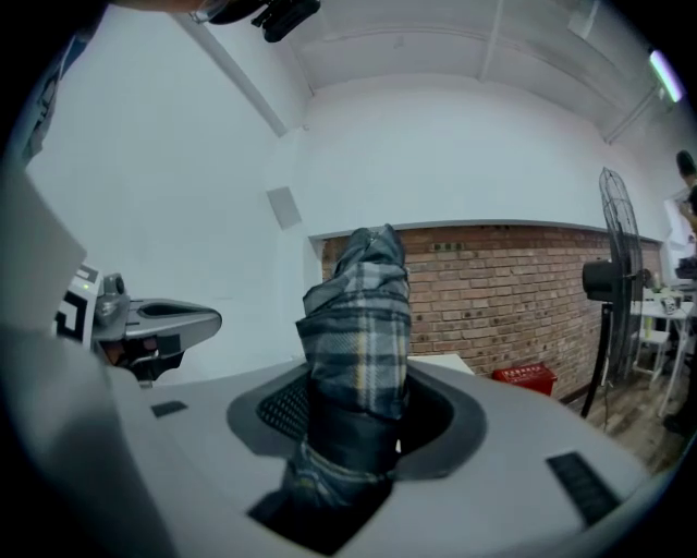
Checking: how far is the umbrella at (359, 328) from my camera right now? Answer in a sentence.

The umbrella at (359, 328) sits 8 centimeters from the camera.

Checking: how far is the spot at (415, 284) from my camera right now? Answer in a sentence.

The spot at (415, 284) sits 93 centimeters from the camera.

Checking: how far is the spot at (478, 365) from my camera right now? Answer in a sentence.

The spot at (478, 365) sits 79 centimeters from the camera.

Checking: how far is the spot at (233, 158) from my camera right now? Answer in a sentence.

The spot at (233, 158) sits 56 centimeters from the camera.

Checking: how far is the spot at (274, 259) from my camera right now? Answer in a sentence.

The spot at (274, 259) sits 88 centimeters from the camera.

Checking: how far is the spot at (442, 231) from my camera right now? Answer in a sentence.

The spot at (442, 231) sits 92 centimeters from the camera.

